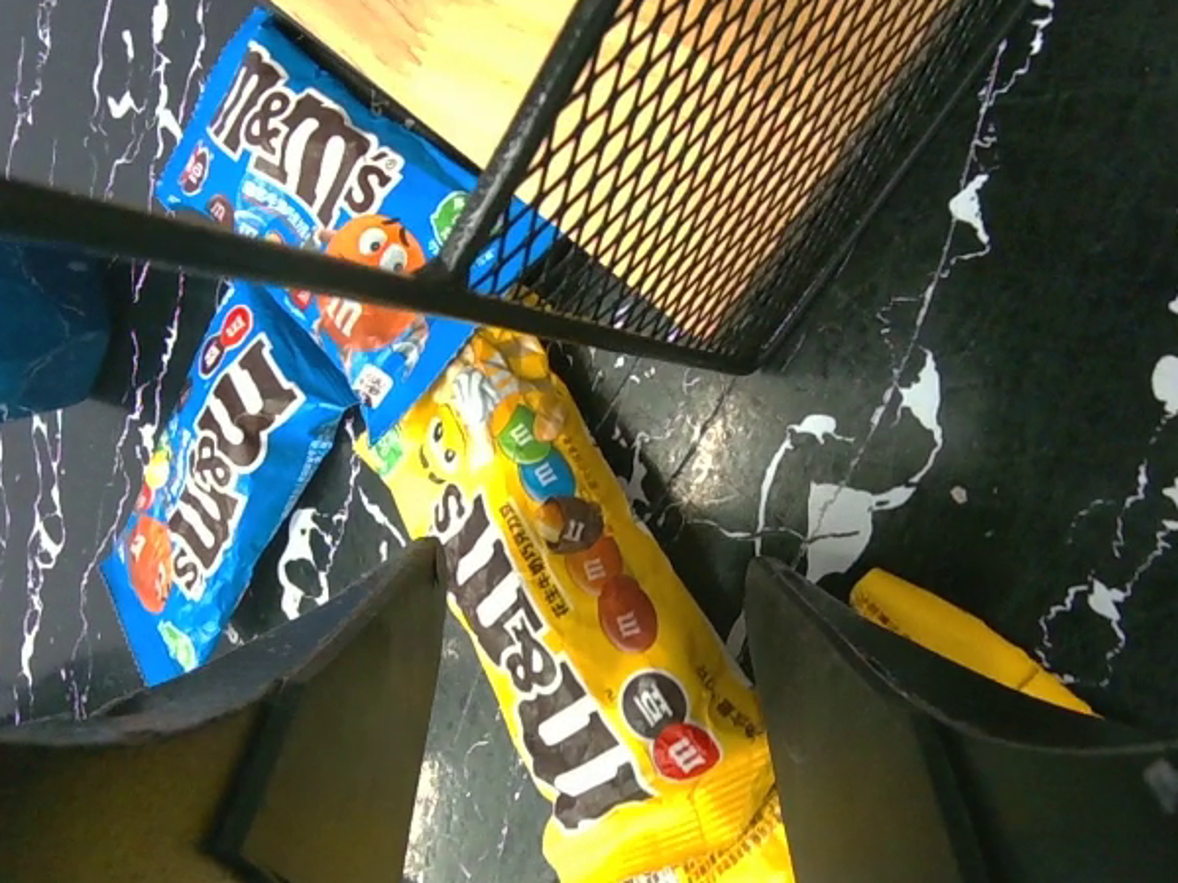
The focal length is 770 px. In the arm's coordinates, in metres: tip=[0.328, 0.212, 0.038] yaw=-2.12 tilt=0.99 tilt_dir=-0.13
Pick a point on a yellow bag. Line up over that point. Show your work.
Yellow bag: pixel (634, 718)
Spot straight below the gripper: (590, 570)
Offset right in the picture ≈ 0.009 m
Offset up in the picture ≈ -0.027 m
Picture right, in the arm's axes = (cos(yaw), sin(yaw)) = (cos(-2.12), sin(-2.12)) = (-0.522, -0.853)
Picture up, in the arm's axes = (-sin(yaw), cos(yaw)) = (0.853, -0.522)
Move = offset right × picture right + offset up × picture up = 0.009 × (-0.522, -0.853) + (-0.027) × (0.853, -0.522) = (-0.028, 0.006) m
New position = tip + move = (0.328, 0.212) + (-0.028, 0.006) = (0.300, 0.218) m
Distance to move = √((-0.028)² + 0.006²) = 0.029 m
Lined up before the move (within 0.02 m)? 0.029 ≥ 0.02, so no
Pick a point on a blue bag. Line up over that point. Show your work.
Blue bag: pixel (244, 441)
Spot straight below the gripper: (590, 570)
Offset right in the picture ≈ -0.107 m
Offset up in the picture ≈ 0.028 m
Picture right, in the arm's axes = (cos(yaw), sin(yaw)) = (cos(-2.12), sin(-2.12)) = (-0.522, -0.853)
Picture up, in the arm's axes = (-sin(yaw), cos(yaw)) = (0.853, -0.522)
Move = offset right × picture right + offset up × picture up = -0.107 × (-0.522, -0.853) + 0.028 × (0.853, -0.522) = (0.080, 0.077) m
New position = tip + move = (0.328, 0.212) + (0.080, 0.077) = (0.408, 0.289) m
Distance to move = √(0.080² + 0.077²) = 0.111 m
Lined up before the move (within 0.02 m)? 0.111 ≥ 0.02, so no
